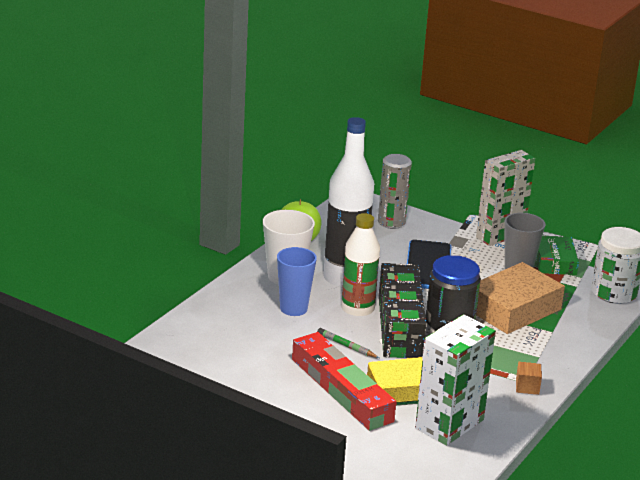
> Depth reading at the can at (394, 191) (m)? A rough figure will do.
Close to 2.9 m.
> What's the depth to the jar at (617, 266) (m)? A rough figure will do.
2.7 m from the camera.
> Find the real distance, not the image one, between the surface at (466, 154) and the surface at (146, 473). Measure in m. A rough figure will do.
Roughly 3.0 m in a straight line.
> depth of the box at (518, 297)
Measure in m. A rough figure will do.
2.6 m or so.
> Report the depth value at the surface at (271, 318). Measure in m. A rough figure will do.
Roughly 2.6 m from the viewpoint.
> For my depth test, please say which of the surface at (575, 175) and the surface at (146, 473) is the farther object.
I'd go with the surface at (575, 175).
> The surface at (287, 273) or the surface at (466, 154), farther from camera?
The surface at (466, 154), by depth.
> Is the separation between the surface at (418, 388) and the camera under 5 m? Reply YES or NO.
YES.
